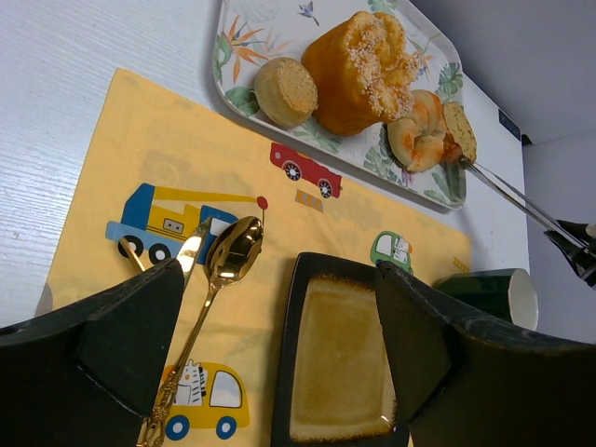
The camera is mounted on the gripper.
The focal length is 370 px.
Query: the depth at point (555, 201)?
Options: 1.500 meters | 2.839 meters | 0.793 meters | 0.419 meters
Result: 0.793 meters
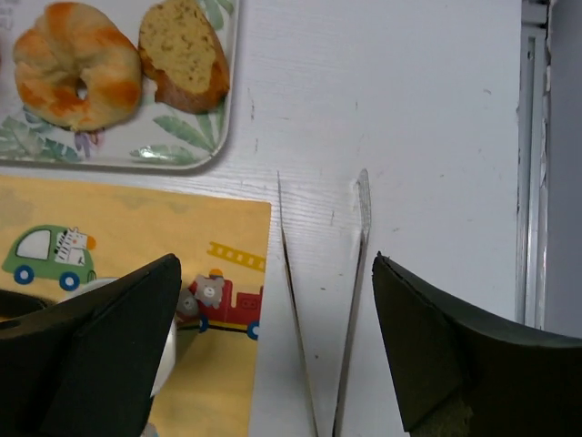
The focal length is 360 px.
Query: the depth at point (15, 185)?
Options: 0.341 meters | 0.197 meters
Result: 0.341 meters
